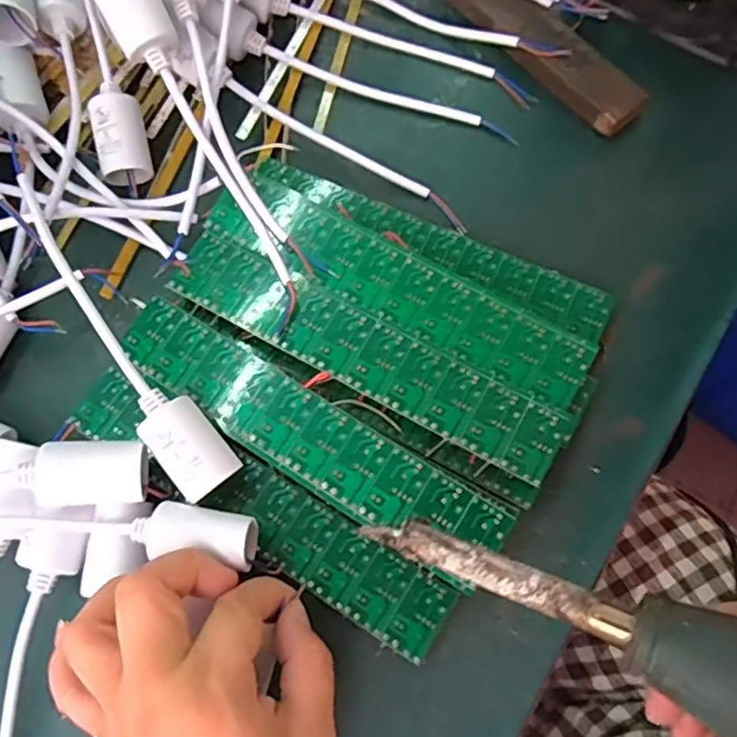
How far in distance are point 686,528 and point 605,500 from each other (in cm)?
14.3

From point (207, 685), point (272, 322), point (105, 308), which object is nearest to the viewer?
point (207, 685)

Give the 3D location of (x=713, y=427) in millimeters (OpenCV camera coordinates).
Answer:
(589, 101, 1071)

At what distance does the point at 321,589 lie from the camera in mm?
285

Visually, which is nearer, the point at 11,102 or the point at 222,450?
the point at 222,450

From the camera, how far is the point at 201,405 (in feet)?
0.97

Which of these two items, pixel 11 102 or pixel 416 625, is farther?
pixel 11 102

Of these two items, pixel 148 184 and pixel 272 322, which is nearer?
pixel 272 322

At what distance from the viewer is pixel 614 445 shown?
0.32 m

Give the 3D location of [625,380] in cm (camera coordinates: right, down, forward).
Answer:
(13.4, 0.6, 32.8)

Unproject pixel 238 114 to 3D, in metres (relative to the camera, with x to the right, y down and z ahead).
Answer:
(-0.076, -0.148, 0.363)

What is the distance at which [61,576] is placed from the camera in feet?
0.94

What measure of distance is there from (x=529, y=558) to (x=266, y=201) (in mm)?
222

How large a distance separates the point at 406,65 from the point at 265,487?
10.69 inches

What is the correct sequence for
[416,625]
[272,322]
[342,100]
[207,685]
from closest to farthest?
[207,685] < [416,625] < [272,322] < [342,100]

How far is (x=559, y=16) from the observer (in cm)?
38.7

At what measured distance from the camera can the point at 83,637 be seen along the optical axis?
0.23m

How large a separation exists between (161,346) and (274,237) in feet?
0.26

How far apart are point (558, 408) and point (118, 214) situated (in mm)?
250

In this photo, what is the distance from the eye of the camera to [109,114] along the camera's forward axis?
0.34 meters

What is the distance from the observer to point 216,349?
11.95 inches

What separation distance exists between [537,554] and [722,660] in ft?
0.36

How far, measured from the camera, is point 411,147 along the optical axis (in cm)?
37.7
